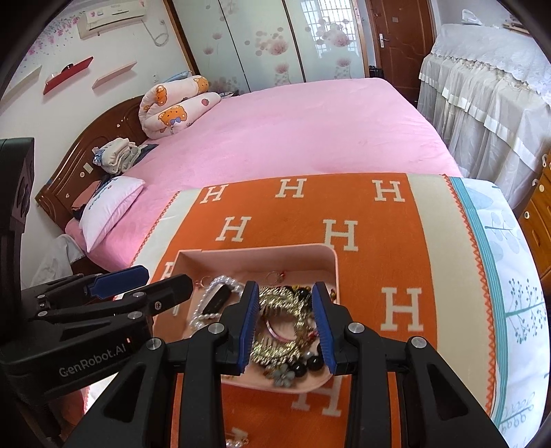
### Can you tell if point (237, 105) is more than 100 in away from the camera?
No.

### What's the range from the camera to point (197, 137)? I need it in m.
The camera is 1.033 m from point (197, 137).

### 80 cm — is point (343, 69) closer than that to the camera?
No.

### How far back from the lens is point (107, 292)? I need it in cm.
About 11.8 cm.

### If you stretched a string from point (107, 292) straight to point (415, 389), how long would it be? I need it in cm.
Straight line: 19.5 cm.

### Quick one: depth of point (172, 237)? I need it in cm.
Point (172, 237) sits about 32.0 cm away.

